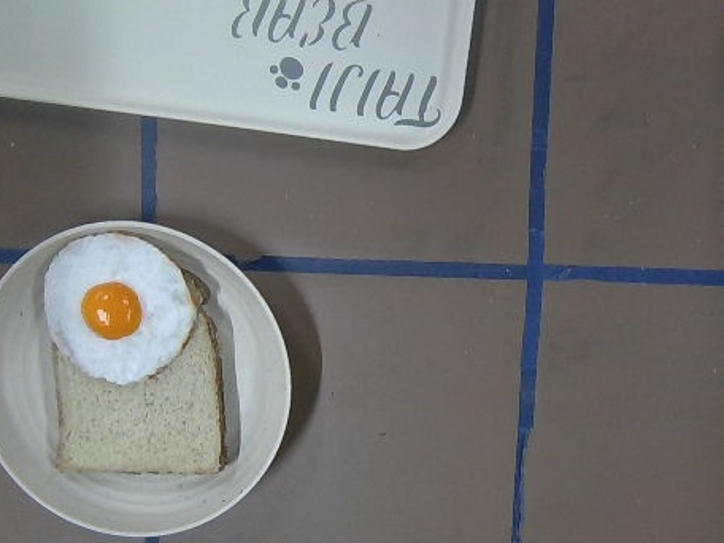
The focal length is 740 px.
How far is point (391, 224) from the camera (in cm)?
46.2
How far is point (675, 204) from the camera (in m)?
0.46
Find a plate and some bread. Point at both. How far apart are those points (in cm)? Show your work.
Plate: at (11, 359), depth ~ 46.7 cm
Bread: at (159, 423), depth ~ 46.3 cm
Difference in the image plane ~ 10.3 cm
Depth difference = 46.7 - 46.3 = 0.4 cm
Total distance = sqrt(difference in the image plane**2 + depth difference**2) = sqrt(10.3**2 + 0.4**2) = 10.3 cm
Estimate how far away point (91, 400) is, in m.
0.46
